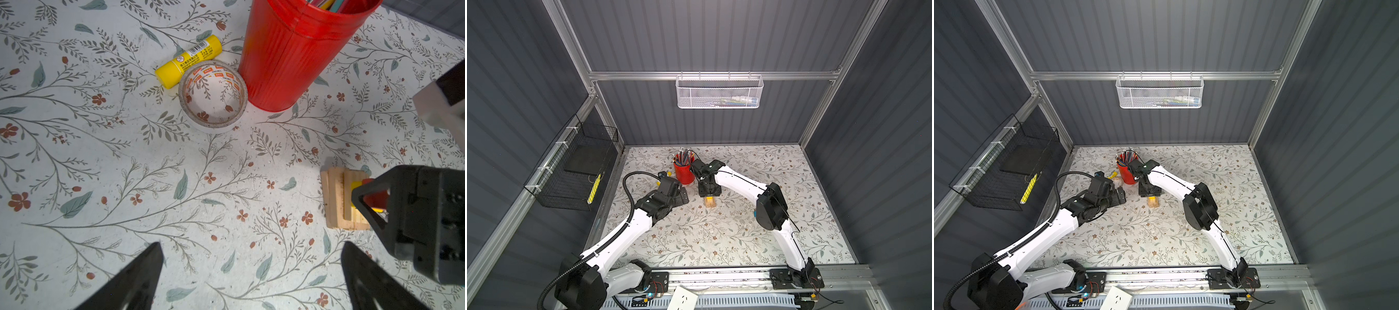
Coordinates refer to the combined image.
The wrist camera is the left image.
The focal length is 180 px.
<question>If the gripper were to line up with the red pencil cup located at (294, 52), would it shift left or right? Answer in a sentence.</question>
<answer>The red pencil cup located at (294, 52) lies to the gripper's right.</answer>
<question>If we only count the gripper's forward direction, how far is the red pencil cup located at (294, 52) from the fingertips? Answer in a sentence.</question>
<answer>The forward distance from the fingertips along the gripper's pointing direction to the red pencil cup located at (294, 52) is 12.7 cm.</answer>
